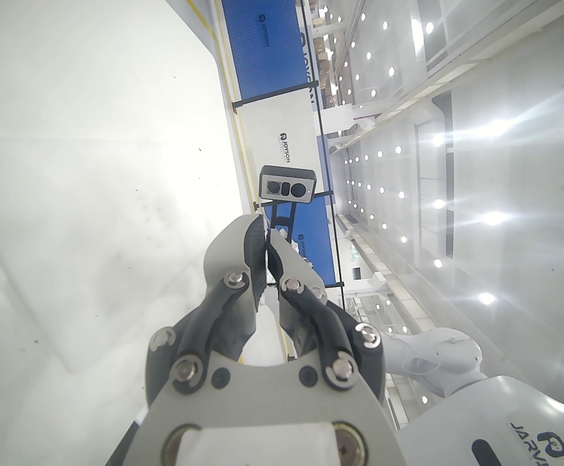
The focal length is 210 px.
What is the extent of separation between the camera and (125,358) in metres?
0.231

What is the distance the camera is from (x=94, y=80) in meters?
0.218

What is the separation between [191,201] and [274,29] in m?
3.199

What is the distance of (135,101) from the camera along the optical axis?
280 mm

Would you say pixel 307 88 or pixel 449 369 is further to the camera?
pixel 307 88

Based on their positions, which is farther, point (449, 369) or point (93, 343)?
point (449, 369)

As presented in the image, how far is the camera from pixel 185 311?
1.175ft

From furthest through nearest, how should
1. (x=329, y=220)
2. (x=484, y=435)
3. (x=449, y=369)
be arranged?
(x=329, y=220)
(x=449, y=369)
(x=484, y=435)

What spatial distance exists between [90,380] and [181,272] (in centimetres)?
18.2

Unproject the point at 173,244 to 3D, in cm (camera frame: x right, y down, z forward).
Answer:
(-16.1, 1.8, 33.7)

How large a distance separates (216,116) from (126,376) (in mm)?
588

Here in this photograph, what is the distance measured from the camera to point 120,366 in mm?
225

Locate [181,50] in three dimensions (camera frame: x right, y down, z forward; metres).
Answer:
(-0.190, -0.374, 0.412)

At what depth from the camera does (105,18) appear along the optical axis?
23.2cm

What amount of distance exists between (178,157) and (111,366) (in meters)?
0.321

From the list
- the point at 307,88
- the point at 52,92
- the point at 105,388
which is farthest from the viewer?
the point at 307,88

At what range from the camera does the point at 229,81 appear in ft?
9.021

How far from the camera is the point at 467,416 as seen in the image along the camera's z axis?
28.0 cm

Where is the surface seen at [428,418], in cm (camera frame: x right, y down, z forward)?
(26.1, 31.3, 32.5)

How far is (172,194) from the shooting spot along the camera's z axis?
344mm

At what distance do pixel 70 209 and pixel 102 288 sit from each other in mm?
84

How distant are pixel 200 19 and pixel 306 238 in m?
3.000

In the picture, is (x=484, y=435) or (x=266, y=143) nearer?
(x=484, y=435)
